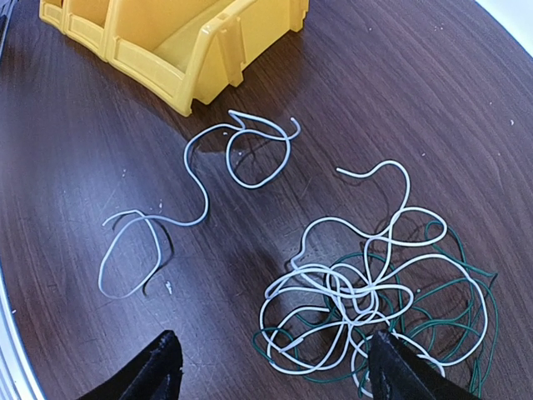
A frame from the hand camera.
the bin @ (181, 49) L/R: Left.
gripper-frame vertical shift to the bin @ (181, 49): 0.124 m up.
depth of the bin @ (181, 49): 0.242 m.
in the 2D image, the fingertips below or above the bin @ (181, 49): Below.
